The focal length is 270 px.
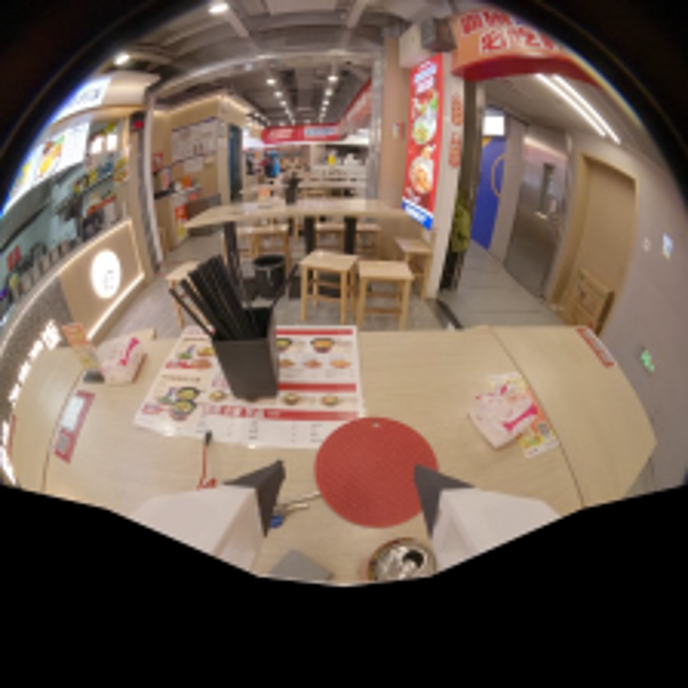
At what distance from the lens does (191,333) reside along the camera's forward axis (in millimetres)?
565

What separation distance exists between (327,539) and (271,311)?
13.08 inches

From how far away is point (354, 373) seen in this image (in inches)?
19.17

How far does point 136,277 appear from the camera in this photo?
2.173 meters

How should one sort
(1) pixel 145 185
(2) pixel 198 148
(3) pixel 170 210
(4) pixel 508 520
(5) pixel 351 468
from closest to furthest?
1. (4) pixel 508 520
2. (5) pixel 351 468
3. (1) pixel 145 185
4. (3) pixel 170 210
5. (2) pixel 198 148

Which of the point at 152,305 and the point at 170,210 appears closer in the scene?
the point at 152,305

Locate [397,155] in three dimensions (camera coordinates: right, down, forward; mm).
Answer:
(524, -1871, 2098)

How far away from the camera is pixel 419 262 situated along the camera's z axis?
2163 mm

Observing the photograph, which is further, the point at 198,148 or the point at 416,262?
the point at 198,148

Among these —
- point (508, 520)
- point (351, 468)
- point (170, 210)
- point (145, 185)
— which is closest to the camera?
point (508, 520)

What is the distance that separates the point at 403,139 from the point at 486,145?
2205 mm

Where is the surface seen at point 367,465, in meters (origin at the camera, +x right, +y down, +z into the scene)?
(0.032, 0.167, 0.348)

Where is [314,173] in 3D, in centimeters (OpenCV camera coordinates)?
(-56.2, -330.7, 435.8)

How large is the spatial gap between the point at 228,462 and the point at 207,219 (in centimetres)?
191.3

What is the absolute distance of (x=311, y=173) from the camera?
435.6 centimetres

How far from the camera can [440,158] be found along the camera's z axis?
1458 mm

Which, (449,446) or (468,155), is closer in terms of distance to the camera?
(449,446)

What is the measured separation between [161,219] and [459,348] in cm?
434.7

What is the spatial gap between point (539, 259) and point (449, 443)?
10.386ft

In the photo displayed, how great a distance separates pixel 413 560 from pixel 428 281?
2150mm

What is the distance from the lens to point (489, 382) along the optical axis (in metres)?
0.478

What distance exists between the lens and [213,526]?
0.063 m

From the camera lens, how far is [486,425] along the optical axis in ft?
1.228
